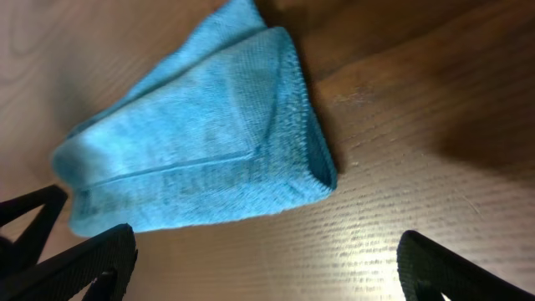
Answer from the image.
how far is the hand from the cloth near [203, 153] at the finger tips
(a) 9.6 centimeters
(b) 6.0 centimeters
a
